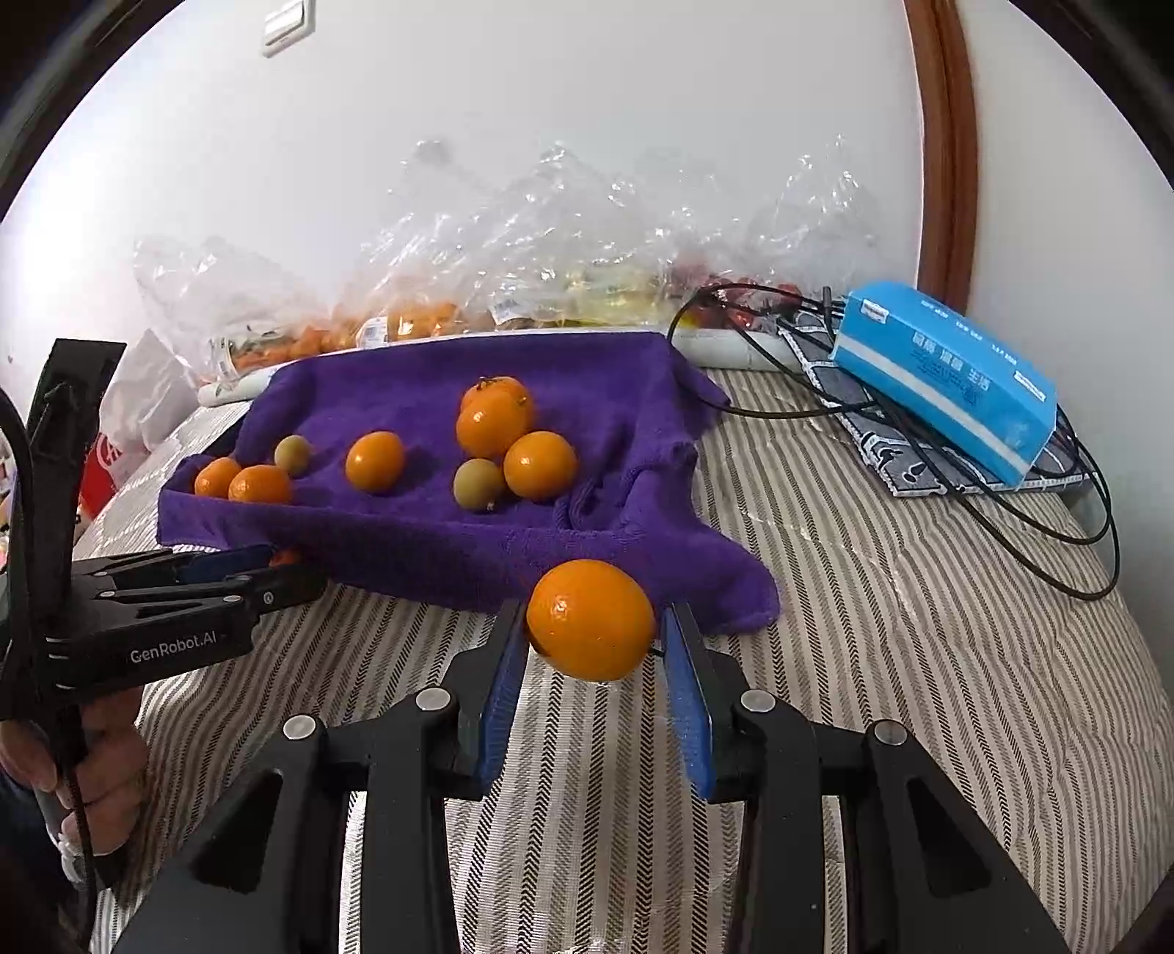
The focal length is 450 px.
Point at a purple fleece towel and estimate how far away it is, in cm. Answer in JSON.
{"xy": [609, 392], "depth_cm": 29.5}
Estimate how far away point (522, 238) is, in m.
0.384
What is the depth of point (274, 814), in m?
0.045
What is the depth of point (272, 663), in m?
0.154
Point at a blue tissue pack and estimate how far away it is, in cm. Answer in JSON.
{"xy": [899, 339], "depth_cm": 21.6}
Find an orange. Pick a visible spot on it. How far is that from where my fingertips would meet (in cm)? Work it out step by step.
Where the fingertips would meet: pixel (599, 624), depth ≈ 12.9 cm
Orange: pixel (588, 617), depth ≈ 10.6 cm
Forward = object depth - fingertip depth = 10.6 - 12.9 = -2.3 cm
Right of the fingertips ≈ -0.3 cm
Down from the fingertips ≈ -0.8 cm
Total distance = sqrt(forward^2 + right^2 + down^2) = sqrt((-2.3)^2 + (-0.3)^2 + (-0.8)^2) = 2.5 cm
